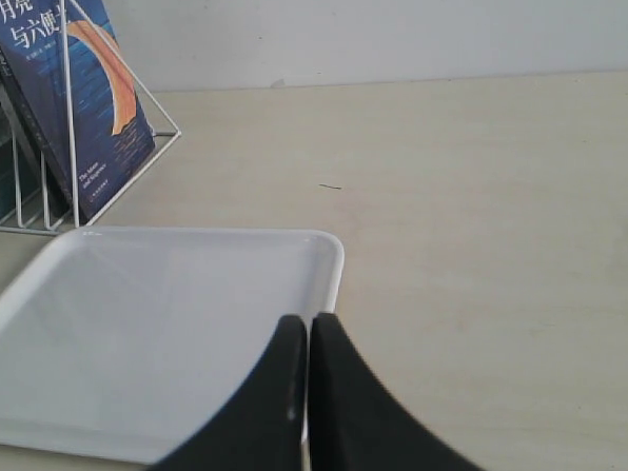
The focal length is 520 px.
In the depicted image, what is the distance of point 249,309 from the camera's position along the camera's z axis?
1.221 ft

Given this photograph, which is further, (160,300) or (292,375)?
(160,300)

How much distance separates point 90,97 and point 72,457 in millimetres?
328

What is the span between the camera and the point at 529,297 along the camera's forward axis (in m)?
0.352

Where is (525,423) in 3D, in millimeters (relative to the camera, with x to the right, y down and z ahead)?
(112, 99, 283)

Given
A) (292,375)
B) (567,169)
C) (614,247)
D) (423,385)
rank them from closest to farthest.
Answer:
(292,375), (423,385), (614,247), (567,169)

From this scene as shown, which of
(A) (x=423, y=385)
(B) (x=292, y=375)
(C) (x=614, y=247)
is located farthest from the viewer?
(C) (x=614, y=247)

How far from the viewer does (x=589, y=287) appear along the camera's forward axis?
13.88 inches

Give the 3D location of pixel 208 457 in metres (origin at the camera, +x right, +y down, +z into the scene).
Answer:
(-0.013, 0.027, 0.065)

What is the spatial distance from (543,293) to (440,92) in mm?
337

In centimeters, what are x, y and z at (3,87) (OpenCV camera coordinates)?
(-26.5, -12.6, 44.2)

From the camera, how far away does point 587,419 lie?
0.280 meters

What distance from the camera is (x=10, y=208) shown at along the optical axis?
0.518 meters

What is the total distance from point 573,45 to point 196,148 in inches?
17.63

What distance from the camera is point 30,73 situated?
434 millimetres

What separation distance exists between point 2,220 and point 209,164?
20.4cm

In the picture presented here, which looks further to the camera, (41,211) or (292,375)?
(41,211)

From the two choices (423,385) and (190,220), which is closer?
(423,385)

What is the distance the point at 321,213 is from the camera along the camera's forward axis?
45.8cm

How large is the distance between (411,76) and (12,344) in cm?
51.7

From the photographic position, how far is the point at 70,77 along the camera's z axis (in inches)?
18.23

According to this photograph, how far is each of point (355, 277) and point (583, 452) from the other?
17.7 cm

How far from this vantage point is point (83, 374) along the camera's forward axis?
1.132 feet
